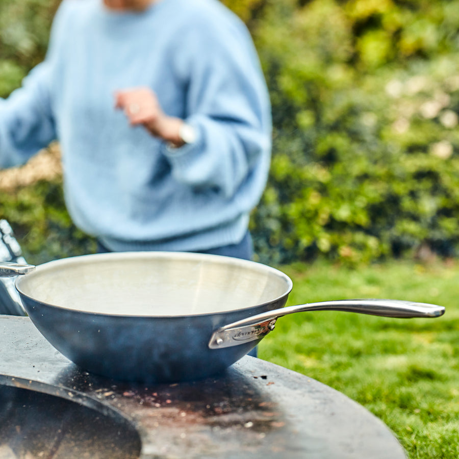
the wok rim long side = 34.8 centimetres.
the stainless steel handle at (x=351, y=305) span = 24.1 centimetres.
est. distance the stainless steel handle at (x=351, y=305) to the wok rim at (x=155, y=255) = 31.2 centimetres.
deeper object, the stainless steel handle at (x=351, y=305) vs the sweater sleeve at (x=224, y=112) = The sweater sleeve.
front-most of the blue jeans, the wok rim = The wok rim.
